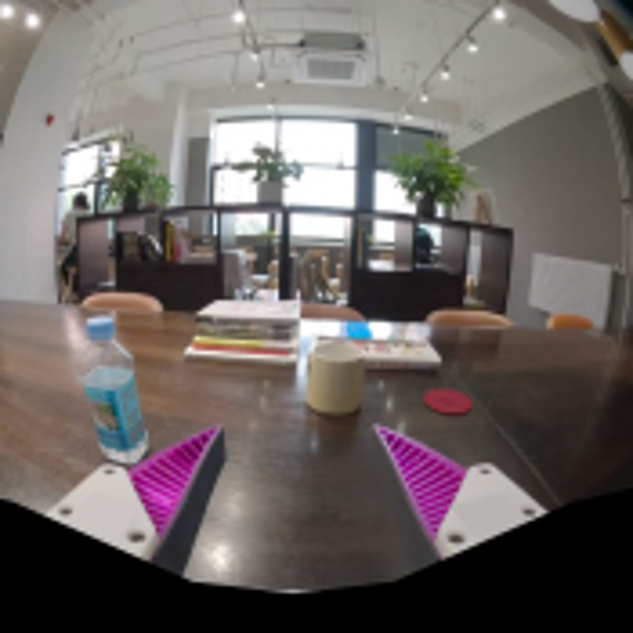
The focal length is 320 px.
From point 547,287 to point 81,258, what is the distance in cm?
462.2

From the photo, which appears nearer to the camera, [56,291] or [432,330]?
[432,330]

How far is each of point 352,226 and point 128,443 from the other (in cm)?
161.0

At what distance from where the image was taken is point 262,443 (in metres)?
0.378

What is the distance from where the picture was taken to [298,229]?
576.1cm

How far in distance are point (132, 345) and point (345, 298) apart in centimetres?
133.3

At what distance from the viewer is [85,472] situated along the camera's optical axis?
0.835 ft

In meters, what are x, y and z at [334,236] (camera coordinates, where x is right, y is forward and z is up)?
(0.352, 5.819, 1.490)

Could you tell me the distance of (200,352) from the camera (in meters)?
0.626

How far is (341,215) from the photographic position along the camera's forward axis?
172.4cm

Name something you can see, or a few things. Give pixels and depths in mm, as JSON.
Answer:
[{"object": "long dark wooden table", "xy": [287, 511], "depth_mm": 267}, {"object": "blue label", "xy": [113, 396], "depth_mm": 272}, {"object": "white mug", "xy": [330, 374], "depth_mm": 445}]

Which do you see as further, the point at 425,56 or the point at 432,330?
the point at 425,56

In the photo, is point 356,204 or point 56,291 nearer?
point 56,291

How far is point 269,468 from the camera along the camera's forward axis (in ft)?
1.085

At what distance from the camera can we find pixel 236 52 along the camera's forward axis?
3078 mm

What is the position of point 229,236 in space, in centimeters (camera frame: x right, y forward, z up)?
(-53.7, 188.1, 49.6)

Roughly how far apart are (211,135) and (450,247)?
5.512 m

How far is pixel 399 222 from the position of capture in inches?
74.69
